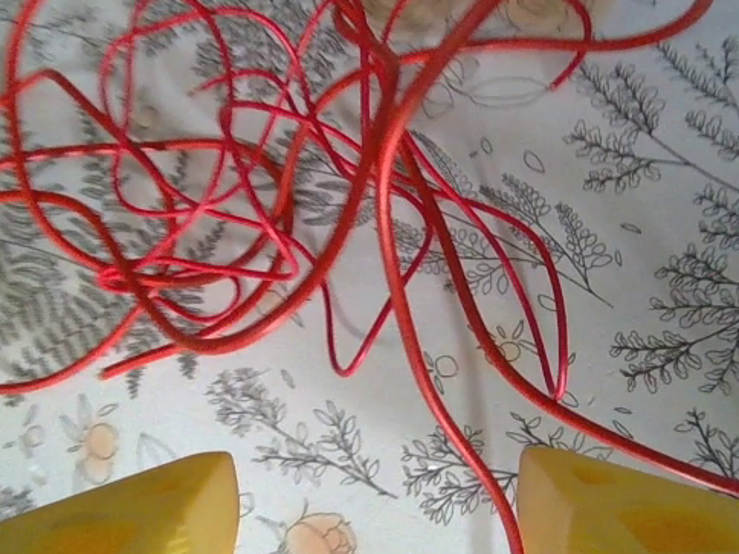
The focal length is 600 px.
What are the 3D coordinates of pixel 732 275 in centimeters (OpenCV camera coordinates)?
(8.6, 0.0, 14.0)

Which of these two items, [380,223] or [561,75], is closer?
[380,223]

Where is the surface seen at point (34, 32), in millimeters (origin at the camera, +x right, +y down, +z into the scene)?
(-116, -84, 201)

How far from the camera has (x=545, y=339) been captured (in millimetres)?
150

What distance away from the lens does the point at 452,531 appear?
15.1 cm

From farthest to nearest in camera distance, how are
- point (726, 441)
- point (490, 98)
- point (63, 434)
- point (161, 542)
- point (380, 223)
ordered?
point (63, 434) > point (490, 98) > point (726, 441) > point (380, 223) > point (161, 542)

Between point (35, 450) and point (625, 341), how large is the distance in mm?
173

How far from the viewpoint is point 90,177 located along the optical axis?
0.620ft

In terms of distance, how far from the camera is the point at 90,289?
0.185 meters

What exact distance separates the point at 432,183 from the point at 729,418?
3.57 inches

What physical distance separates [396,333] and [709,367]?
0.248 feet

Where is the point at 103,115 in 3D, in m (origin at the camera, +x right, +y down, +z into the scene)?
(-0.079, -0.048, 0.175)

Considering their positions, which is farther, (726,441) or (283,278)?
(283,278)

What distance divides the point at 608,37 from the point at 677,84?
2.1cm

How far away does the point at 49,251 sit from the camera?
19.0 centimetres

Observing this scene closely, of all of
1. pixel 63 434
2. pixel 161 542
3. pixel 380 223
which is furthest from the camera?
pixel 63 434

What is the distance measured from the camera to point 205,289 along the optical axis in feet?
0.573

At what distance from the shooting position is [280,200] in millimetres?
165

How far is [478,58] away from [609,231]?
5.8 centimetres

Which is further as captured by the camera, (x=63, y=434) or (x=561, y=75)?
(x=63, y=434)

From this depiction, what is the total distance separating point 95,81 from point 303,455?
13.7 cm

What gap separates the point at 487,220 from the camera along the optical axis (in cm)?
15.6

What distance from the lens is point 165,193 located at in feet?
0.568
